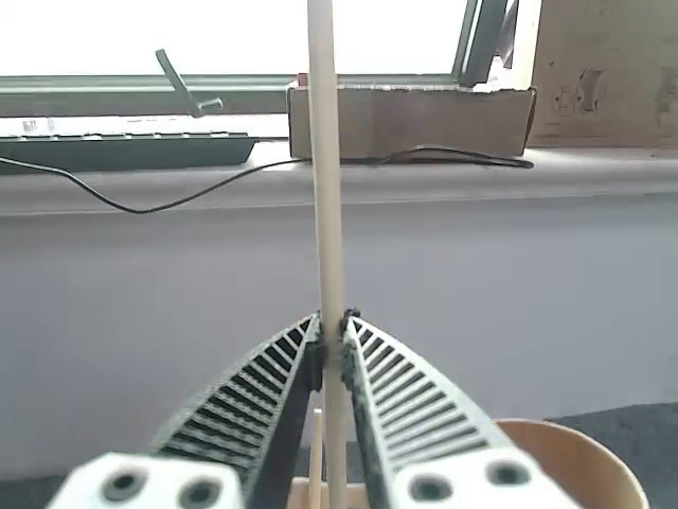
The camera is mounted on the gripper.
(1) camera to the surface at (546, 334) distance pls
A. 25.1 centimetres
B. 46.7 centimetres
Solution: B.
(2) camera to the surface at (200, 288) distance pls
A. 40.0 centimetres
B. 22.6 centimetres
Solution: A.
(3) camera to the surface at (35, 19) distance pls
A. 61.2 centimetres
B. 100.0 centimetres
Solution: A.
